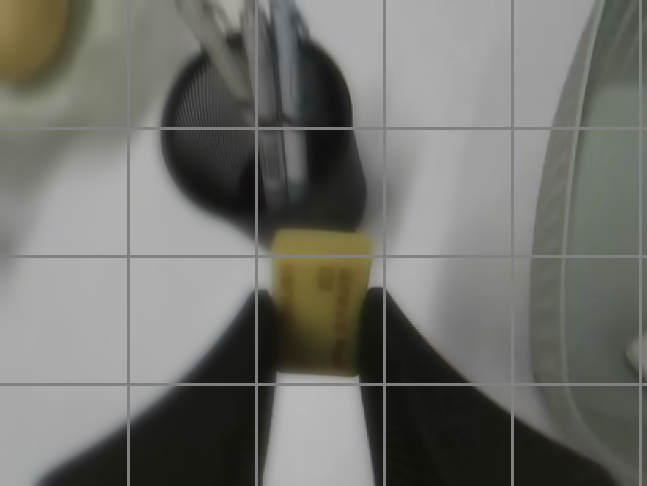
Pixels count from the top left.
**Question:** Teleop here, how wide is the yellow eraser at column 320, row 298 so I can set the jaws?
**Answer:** 1.9 cm

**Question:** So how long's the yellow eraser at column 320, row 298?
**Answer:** 3.4 cm

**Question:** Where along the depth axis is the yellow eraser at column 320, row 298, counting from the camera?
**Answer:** 10.4 cm

